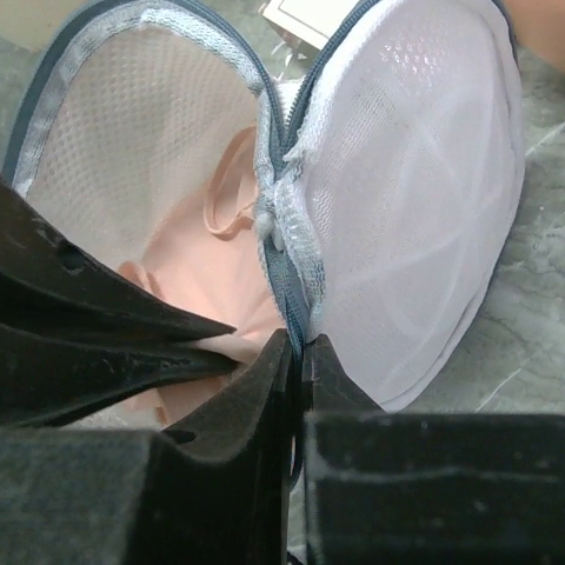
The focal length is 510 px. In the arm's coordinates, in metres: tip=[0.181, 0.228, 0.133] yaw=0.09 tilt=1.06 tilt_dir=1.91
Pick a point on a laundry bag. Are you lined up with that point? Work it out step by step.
Laundry bag: pixel (305, 214)
Spot straight below the gripper: (413, 347)
Gap right in the image ≈ 0.013 m (measured in the arm's xy plane; from this camera angle, the point appears left of the landing spot)
Gap up in the image ≈ 0.031 m
Image right, in the arm's axes = (cos(yaw), sin(yaw)) = (cos(0.09), sin(0.09)) = (0.996, 0.090)
Image up, in the arm's axes = (-sin(yaw), cos(yaw)) = (-0.090, 0.996)
Move = gap right × image right + gap up × image up = 0.013 × (0.996, 0.090) + 0.031 × (-0.090, 0.996) = (0.010, 0.032) m
Target = tip + move = (0.181, 0.228) + (0.010, 0.032) = (0.191, 0.260) m
Distance to move = √(0.010² + 0.032²) = 0.034 m
Lined up (within 0.02 m)? 0.034 ≥ 0.02, so no
